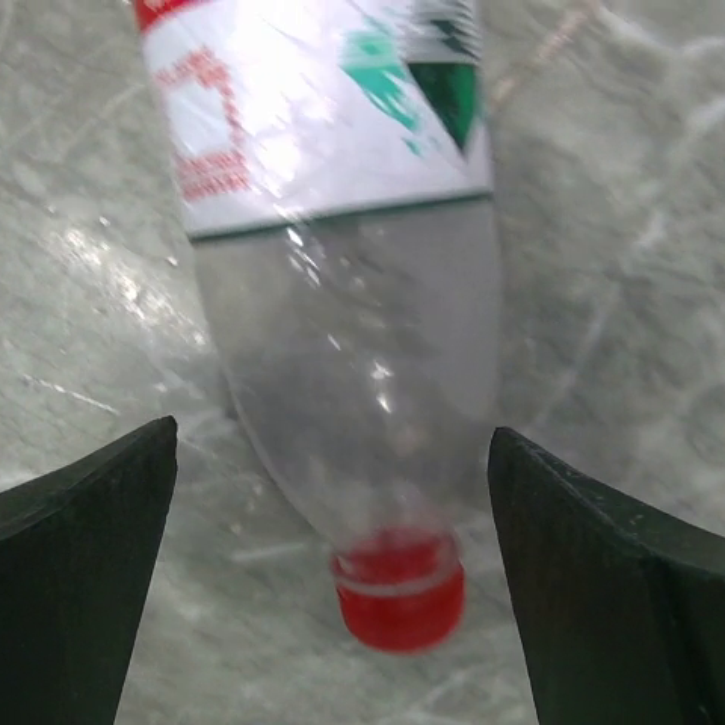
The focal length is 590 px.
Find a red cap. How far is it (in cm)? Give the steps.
Location: (399, 582)
Endpoints: (339, 604), (465, 576)
Size in the image = sqrt((465 - 339)**2 + (604 - 576)**2) = 129 px
Physical size ~ 3.2 cm
Depth = focal length * physical size / size in the image = 590 * 3.2 / 129 = 14.6 cm
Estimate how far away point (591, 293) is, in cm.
16.0
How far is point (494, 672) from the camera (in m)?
0.196
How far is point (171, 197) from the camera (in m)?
0.157
